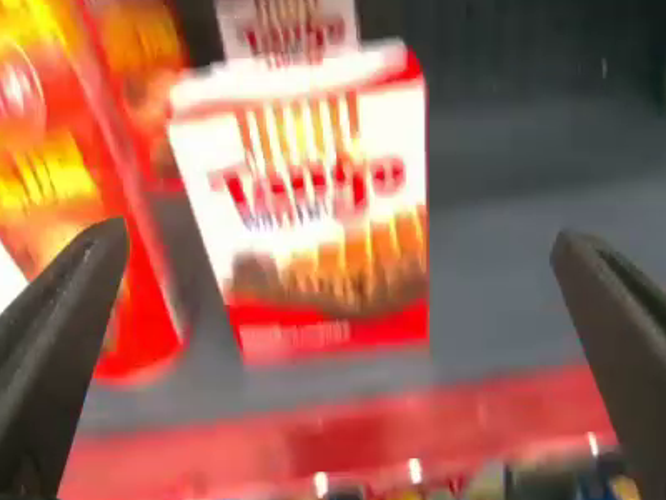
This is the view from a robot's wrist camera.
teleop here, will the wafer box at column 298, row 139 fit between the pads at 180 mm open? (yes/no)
Yes.
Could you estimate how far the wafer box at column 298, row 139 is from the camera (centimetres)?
21.2 cm.
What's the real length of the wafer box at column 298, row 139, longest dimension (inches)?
5.5 in.
